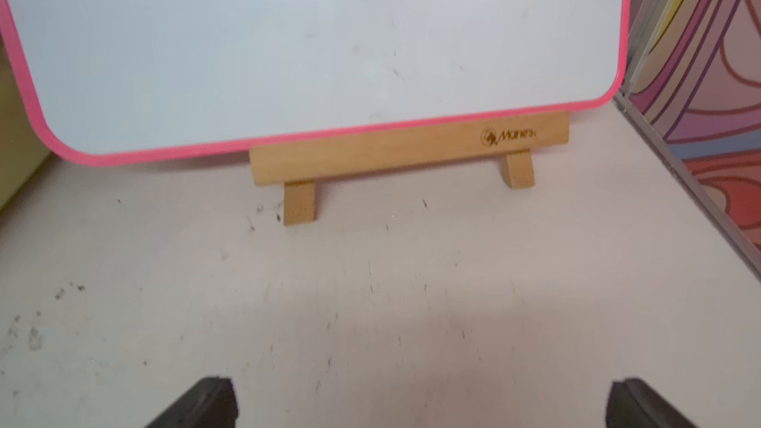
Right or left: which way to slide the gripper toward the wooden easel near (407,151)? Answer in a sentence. To bring the tool in line with the wooden easel near (407,151), nudge it left.
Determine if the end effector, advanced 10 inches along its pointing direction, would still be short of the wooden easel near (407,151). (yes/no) No
